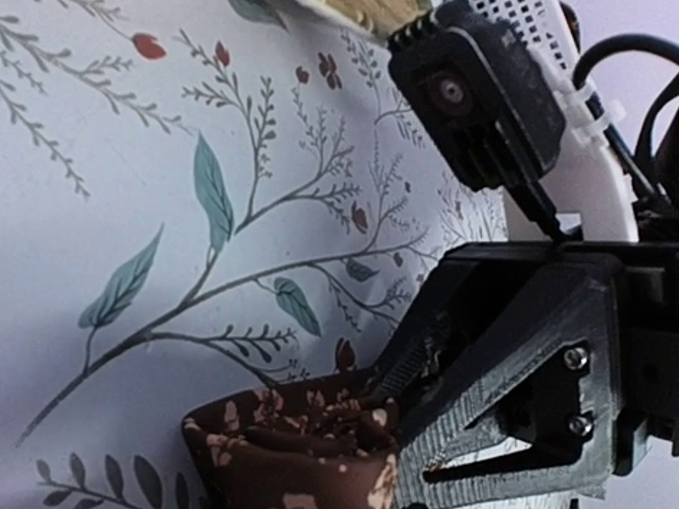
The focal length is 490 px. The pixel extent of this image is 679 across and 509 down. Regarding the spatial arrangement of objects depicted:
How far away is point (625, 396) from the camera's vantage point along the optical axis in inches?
4.88

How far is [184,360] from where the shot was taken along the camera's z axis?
0.096m

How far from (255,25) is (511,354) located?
0.124 metres

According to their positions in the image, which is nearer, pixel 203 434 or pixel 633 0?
pixel 203 434

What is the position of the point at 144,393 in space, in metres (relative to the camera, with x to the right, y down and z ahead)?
(-0.037, 0.026, 0.086)

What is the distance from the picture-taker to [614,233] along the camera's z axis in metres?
0.137

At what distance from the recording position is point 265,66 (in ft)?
0.478

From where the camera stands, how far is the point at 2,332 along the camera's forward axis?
0.064 meters

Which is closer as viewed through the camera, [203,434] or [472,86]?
[203,434]

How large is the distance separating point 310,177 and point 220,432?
0.088 meters

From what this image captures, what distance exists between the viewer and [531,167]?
0.124 metres

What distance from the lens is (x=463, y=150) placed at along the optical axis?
0.138 meters

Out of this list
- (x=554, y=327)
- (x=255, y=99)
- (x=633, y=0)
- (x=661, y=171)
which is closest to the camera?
(x=554, y=327)

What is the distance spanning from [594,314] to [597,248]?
0.105 ft

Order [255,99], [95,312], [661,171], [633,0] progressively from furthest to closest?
[633,0] > [661,171] > [255,99] > [95,312]

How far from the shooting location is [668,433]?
12.0cm

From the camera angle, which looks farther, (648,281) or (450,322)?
(450,322)

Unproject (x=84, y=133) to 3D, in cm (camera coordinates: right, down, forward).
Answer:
(-5.0, -2.4, 8.5)

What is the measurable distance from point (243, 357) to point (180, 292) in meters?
0.023

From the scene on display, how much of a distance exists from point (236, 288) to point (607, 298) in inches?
3.69

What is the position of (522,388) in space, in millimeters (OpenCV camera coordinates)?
(56, 40, 138)

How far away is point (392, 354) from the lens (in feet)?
0.444

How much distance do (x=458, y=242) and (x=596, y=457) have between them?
0.171 metres
